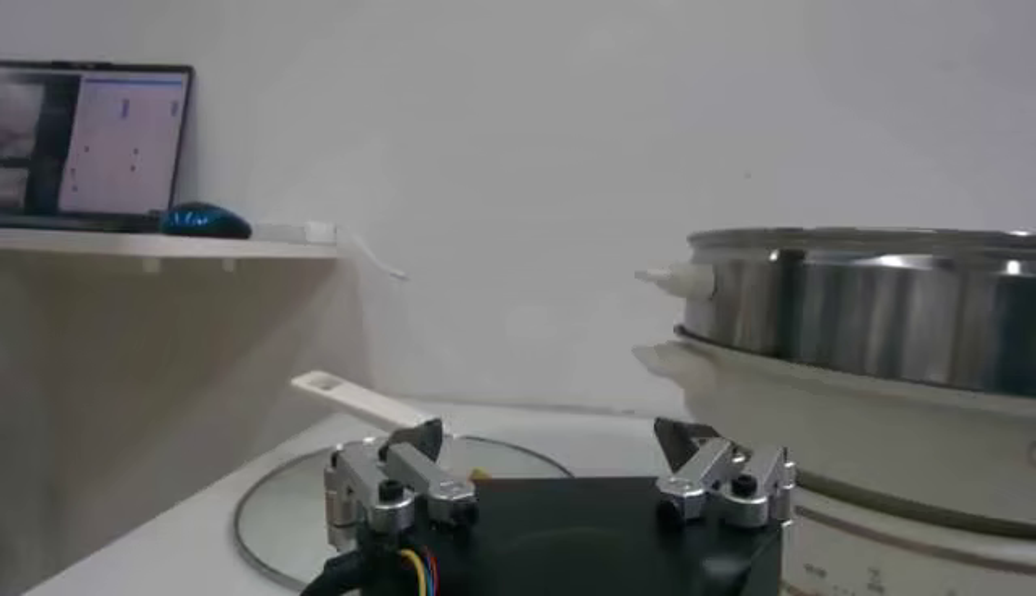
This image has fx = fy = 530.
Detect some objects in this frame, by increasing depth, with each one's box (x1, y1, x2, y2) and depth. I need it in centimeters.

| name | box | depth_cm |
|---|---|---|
| stainless steel steamer pot | [683, 228, 1036, 397] | 24.6 |
| white electric cooker | [635, 228, 1036, 596] | 25.9 |
| white spatula | [291, 371, 440, 432] | 45.1 |
| blue computer mouse | [160, 202, 253, 240] | 54.6 |
| laptop | [0, 60, 194, 232] | 80.5 |

